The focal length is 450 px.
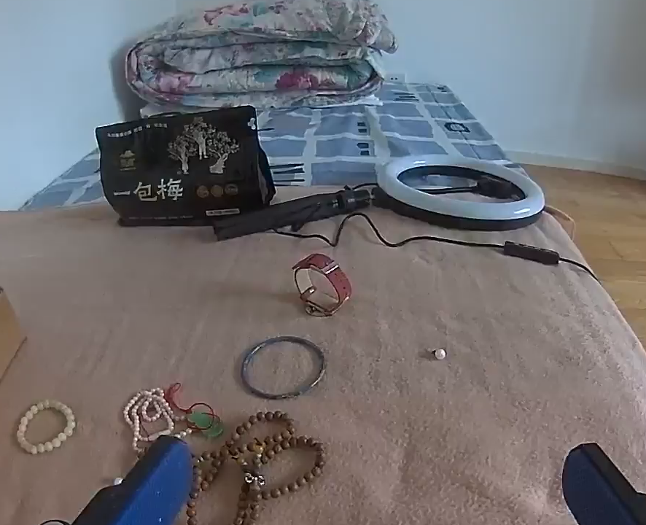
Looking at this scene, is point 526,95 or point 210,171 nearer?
point 210,171

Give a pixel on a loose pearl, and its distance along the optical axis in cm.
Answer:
[440, 353], 36.7 cm

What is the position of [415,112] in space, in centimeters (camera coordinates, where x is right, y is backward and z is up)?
(24.2, -116.4, 41.4)

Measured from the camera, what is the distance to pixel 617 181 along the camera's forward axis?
63.25 inches

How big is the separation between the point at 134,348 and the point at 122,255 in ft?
0.62

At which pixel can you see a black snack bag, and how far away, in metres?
(183, 168), 0.562 metres

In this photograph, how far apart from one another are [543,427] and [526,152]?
5.349 ft

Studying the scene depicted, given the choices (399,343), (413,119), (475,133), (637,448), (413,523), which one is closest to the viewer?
(413,523)

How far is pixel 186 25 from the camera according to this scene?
1.06 metres

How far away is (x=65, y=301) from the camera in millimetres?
467

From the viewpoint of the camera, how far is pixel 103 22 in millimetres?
1028

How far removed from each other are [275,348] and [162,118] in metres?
0.34

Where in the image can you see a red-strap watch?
(324,284)

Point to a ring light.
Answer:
(461, 190)

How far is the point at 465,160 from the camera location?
75.2 centimetres

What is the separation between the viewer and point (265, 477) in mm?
279

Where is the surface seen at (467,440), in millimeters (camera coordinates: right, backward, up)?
(103, -294, -128)

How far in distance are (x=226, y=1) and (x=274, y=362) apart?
1.54m

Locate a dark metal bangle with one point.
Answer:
(283, 369)

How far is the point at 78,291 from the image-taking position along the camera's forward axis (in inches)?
18.97

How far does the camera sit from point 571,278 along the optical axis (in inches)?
18.27

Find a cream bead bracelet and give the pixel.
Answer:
[44, 425]

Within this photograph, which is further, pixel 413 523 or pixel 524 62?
pixel 524 62
